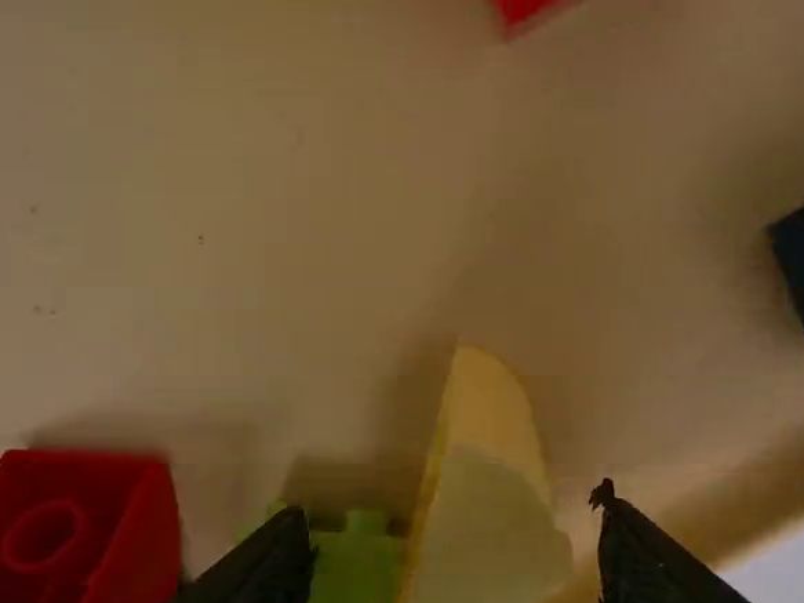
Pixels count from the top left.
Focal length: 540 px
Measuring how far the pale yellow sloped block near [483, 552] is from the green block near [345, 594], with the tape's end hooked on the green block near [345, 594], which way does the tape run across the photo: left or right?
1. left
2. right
2
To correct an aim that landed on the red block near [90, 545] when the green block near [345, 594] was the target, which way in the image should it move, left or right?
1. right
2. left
1
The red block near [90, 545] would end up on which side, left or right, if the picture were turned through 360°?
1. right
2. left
2
